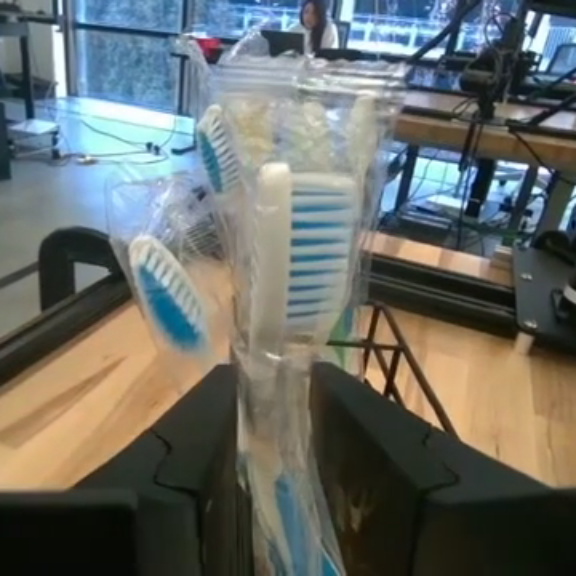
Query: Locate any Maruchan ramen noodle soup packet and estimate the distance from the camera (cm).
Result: The camera can't see the Maruchan ramen noodle soup packet from here.
Query: Where in the image do you see a plastic-wrapped blue-and-white toothbrush, and how far from the camera (in cm)?
Result: [295, 263], 10 centimeters
